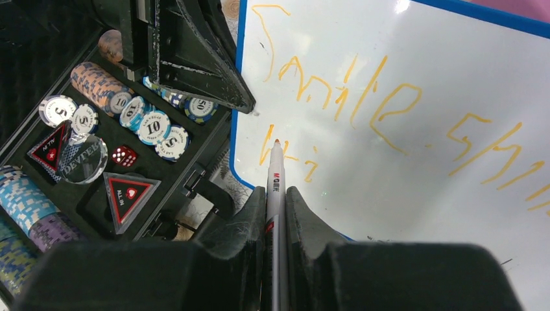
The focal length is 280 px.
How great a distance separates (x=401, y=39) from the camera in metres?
0.152

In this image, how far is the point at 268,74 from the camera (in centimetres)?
20.6

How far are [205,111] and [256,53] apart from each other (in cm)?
12.4

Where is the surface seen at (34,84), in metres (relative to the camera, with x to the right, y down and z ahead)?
(-0.305, -0.094, 0.349)

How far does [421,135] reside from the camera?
0.174m

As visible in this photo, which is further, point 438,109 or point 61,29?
point 61,29

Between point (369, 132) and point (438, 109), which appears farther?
point (369, 132)

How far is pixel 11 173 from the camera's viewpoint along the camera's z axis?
0.320 metres

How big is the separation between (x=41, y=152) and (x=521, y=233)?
1.531ft

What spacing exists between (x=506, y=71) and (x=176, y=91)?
0.215 metres

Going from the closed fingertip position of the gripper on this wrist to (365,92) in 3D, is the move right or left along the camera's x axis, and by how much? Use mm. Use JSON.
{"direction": "right", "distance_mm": 56}

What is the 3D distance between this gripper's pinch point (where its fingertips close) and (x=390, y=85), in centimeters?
9.4

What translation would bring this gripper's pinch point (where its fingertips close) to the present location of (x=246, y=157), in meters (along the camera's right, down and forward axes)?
(-0.030, -0.020, 0.126)

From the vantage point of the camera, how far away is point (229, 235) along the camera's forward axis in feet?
0.274

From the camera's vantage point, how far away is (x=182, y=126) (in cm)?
30.5

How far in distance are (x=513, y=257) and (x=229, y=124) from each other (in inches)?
10.50

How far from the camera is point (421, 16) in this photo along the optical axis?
14.2 cm

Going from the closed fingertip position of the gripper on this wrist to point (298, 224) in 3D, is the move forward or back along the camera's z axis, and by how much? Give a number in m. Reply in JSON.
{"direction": "back", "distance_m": 0.056}

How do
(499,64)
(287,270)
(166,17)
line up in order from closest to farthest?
(287,270) < (499,64) < (166,17)

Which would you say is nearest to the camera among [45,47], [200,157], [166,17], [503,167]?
[503,167]

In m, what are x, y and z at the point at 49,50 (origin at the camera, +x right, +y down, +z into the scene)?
(-0.287, -0.137, 0.349)

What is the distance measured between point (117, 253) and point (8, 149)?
43.5 cm

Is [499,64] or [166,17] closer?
[499,64]

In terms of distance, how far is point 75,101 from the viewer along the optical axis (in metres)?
0.340

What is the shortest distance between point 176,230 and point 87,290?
0.290 meters

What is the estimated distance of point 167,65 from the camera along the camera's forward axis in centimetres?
21.7

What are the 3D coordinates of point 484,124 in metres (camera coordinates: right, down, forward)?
(0.114, -0.019, 0.153)
